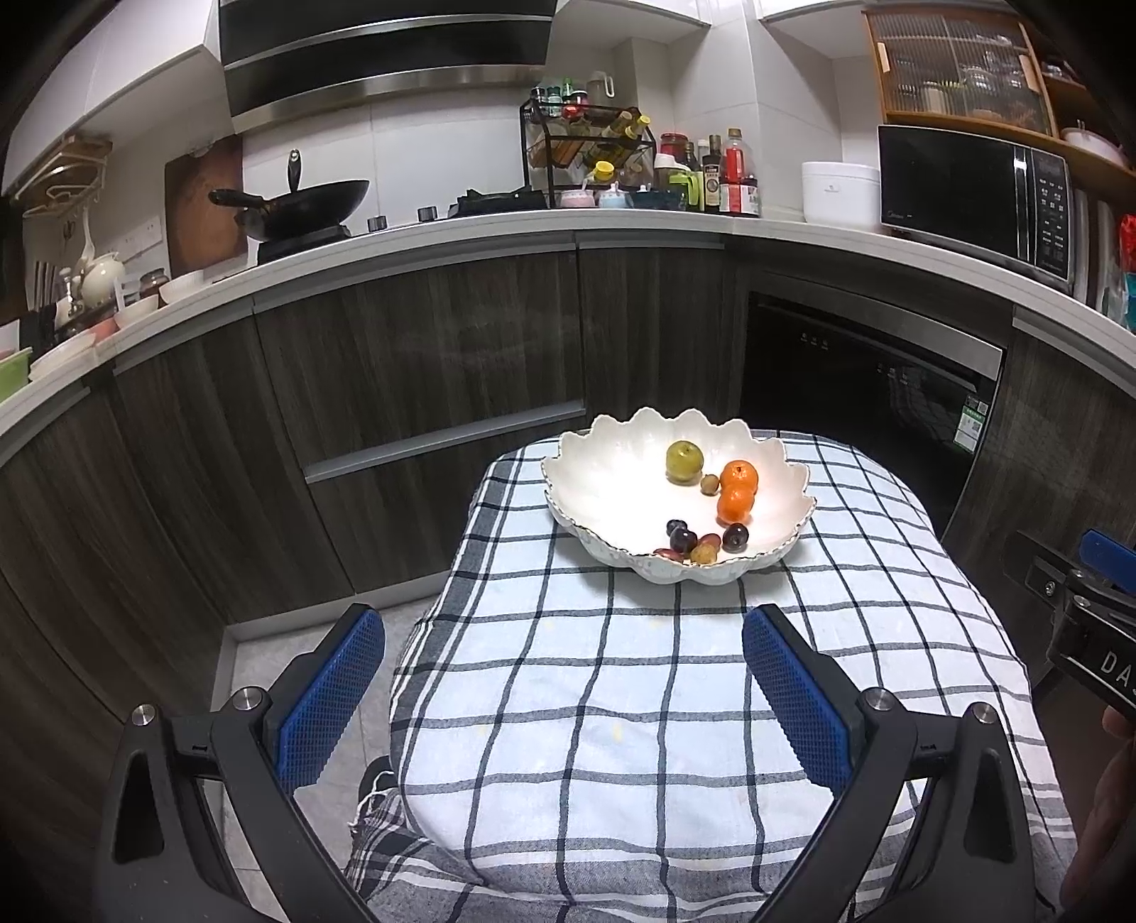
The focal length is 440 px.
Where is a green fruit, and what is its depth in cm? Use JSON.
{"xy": [684, 461], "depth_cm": 49.9}
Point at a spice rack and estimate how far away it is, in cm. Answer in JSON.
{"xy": [589, 142], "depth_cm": 92.7}
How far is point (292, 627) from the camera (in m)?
0.90
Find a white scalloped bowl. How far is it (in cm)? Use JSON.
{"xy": [603, 490], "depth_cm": 50.8}
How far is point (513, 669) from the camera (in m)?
0.32
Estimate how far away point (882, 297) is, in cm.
54.3
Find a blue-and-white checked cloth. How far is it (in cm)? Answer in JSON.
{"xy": [639, 710], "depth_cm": 28.4}
